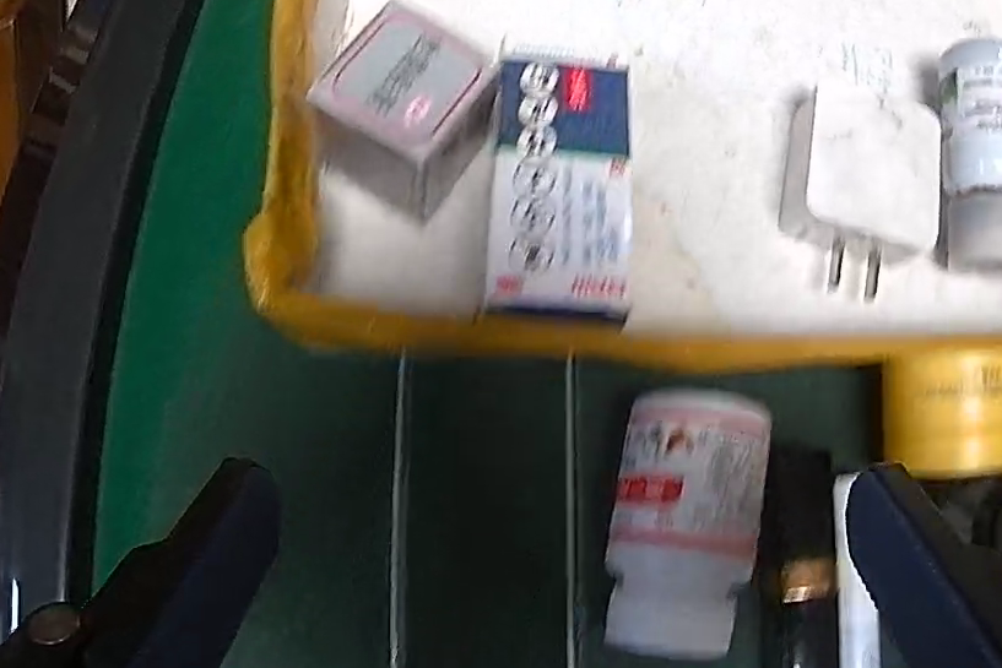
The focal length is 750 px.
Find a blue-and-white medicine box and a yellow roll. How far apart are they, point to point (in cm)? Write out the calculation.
Blue-and-white medicine box: at (562, 184), depth ≈ 17.9 cm
Yellow roll: at (947, 403), depth ≈ 17.2 cm
Difference across the image ≈ 11.2 cm
Depth difference = 17.9 - 17.2 = 0.7 cm
Straight-line distance = √(difference across the image² + depth difference²) = √(11.2² + 0.7²) = 11.2 cm
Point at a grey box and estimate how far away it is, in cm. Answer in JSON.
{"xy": [396, 97], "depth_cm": 16.7}
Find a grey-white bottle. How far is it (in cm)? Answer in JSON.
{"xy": [986, 144], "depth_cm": 20.8}
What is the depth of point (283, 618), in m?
0.164
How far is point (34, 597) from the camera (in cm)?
14.3
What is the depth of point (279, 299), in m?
0.152
